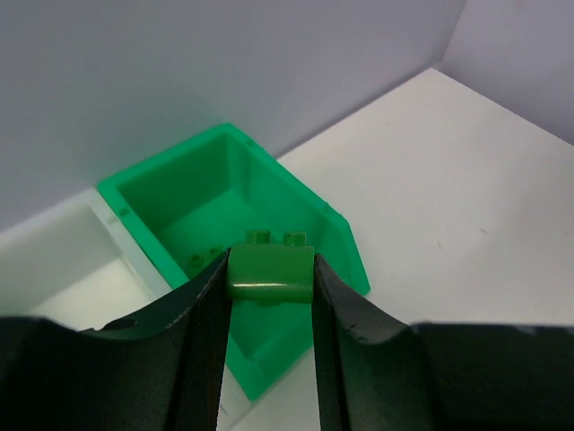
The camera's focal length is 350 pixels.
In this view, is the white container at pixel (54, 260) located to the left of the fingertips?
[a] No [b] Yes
b
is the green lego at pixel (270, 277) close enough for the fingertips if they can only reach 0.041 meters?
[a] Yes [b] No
a
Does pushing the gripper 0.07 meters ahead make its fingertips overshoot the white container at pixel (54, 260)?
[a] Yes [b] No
a
